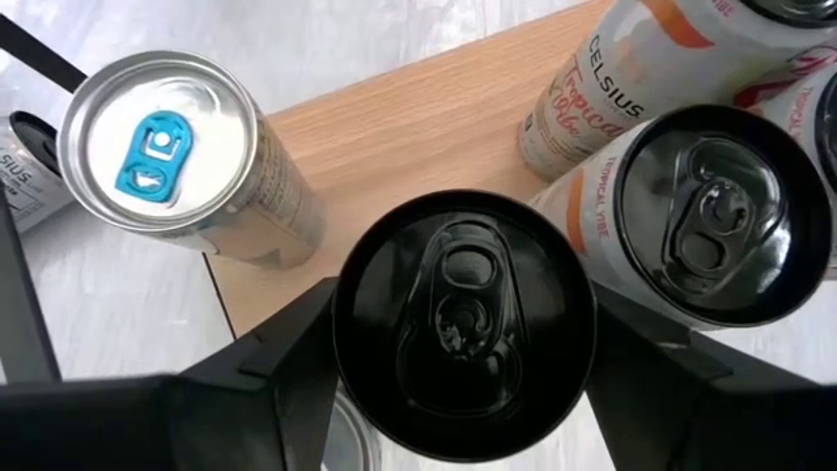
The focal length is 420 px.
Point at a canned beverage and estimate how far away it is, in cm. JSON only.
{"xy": [178, 168], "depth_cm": 11.6}
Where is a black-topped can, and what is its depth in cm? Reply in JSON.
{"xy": [463, 302], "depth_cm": 9.2}
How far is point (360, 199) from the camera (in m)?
0.25
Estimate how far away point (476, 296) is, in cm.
9.2
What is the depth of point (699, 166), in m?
0.11
